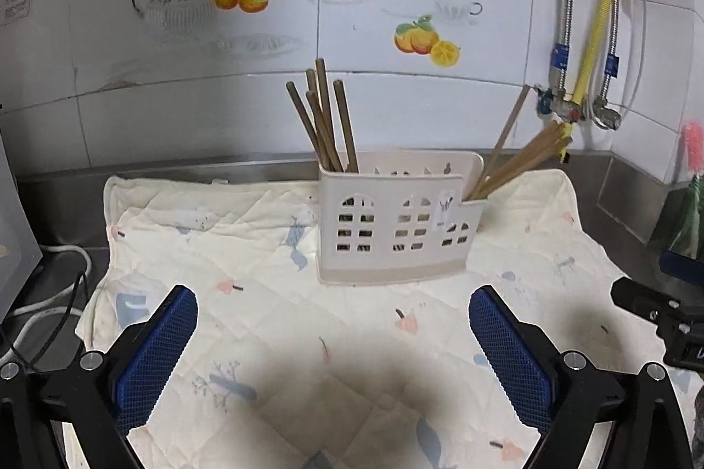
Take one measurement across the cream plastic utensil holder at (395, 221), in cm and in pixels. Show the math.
Real size ≈ 15.7 cm
Edges: (401, 150), (401, 282)
Apparent size = 282 − 150 = 132 px
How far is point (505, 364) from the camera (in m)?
0.078
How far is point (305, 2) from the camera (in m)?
0.361
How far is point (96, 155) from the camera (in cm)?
39.2
